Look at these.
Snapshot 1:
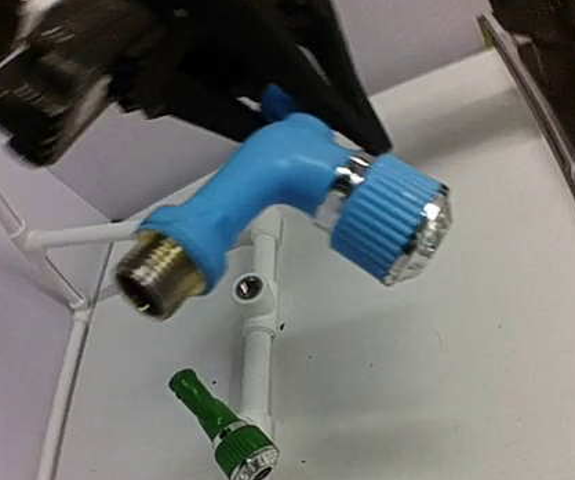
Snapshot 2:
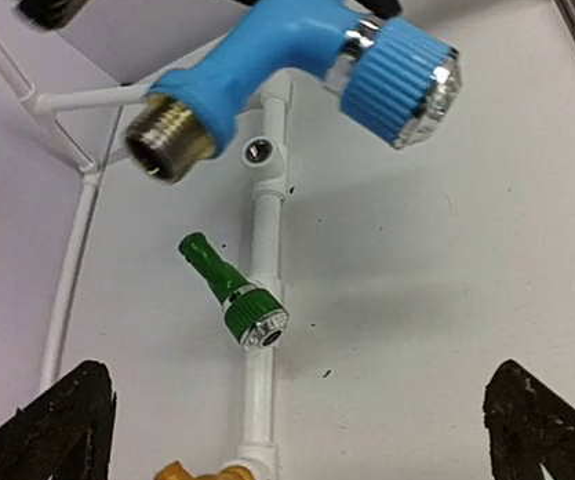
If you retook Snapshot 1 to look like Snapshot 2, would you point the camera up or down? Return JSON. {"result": "down"}
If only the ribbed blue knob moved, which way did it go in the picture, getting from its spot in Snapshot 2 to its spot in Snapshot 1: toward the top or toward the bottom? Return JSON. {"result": "toward the bottom"}
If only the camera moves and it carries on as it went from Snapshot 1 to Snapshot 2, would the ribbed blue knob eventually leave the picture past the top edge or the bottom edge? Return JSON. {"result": "the top edge"}
